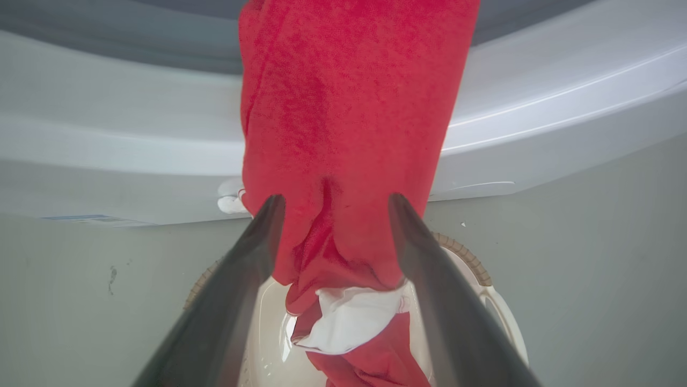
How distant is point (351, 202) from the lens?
167mm

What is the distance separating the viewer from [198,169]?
0.622ft

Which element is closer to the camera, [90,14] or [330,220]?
[90,14]

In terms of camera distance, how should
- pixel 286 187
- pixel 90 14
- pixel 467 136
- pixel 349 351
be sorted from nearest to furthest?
1. pixel 90 14
2. pixel 286 187
3. pixel 467 136
4. pixel 349 351

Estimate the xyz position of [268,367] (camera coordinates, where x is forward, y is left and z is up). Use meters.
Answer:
(0.356, 0.101, -0.246)

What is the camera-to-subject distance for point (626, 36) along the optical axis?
11.6 centimetres

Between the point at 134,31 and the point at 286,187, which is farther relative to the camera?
the point at 286,187

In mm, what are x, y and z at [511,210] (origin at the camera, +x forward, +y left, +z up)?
(450, -291, -40)

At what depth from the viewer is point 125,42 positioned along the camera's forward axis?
10.9 cm

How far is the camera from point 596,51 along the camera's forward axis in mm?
125

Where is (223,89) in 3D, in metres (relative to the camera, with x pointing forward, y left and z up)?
(0.142, 0.064, 0.053)

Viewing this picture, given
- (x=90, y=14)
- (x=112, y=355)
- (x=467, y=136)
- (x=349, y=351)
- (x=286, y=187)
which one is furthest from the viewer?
(x=112, y=355)

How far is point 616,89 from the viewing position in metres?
0.142

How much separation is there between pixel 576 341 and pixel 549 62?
1.553ft

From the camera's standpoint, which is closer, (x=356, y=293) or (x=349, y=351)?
(x=356, y=293)

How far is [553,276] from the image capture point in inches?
16.53

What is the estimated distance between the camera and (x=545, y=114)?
0.165 metres

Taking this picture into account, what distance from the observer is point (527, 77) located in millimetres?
144

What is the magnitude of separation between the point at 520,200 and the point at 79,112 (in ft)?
1.839

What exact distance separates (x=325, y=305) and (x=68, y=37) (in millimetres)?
232

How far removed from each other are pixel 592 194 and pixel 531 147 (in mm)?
422

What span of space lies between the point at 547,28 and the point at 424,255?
4.58 inches

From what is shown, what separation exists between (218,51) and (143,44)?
1.23 inches
